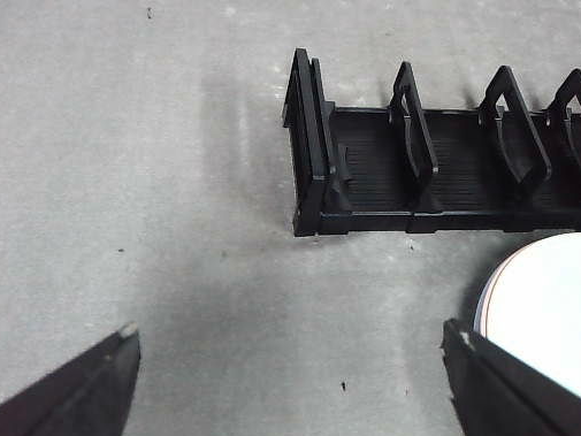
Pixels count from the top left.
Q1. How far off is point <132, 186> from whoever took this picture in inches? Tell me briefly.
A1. 15.7 inches.

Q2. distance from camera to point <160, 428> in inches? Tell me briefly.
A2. About 12.5 inches from the camera.

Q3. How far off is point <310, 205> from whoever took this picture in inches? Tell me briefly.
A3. Around 14.3 inches.

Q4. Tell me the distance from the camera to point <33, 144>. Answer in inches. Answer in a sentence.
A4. The depth is 16.0 inches.

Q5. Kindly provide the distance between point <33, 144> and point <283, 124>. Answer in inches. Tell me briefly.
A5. Close to 7.8 inches.

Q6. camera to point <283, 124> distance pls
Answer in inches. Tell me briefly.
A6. Depth: 17.6 inches.

